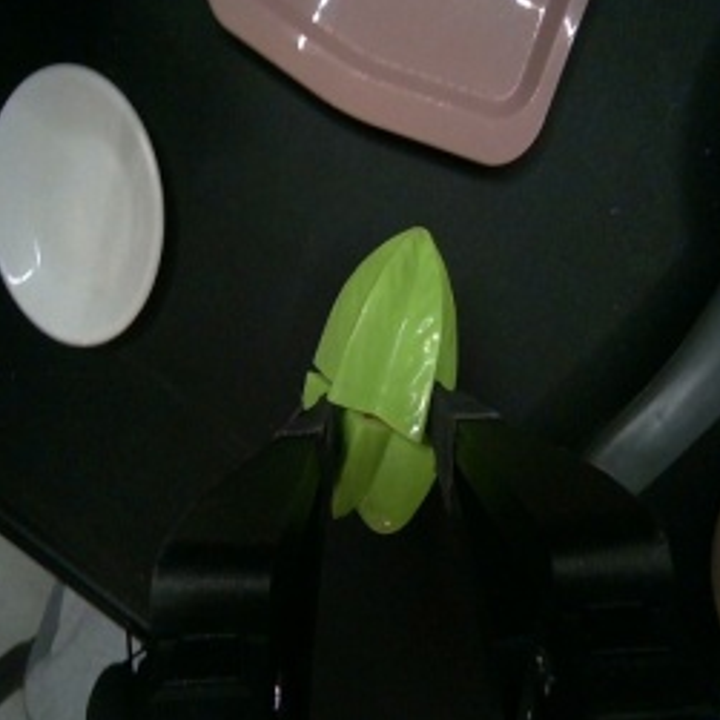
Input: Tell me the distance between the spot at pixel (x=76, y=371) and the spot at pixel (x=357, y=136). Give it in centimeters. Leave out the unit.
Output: 19.0
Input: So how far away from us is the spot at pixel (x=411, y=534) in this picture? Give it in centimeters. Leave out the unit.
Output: 22.9
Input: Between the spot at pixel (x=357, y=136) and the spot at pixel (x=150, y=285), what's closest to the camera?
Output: spot at pixel (x=357, y=136)
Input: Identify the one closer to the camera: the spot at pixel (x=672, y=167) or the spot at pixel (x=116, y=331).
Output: spot at pixel (x=672, y=167)
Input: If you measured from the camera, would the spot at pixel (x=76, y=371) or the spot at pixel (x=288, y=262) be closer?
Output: spot at pixel (x=288, y=262)
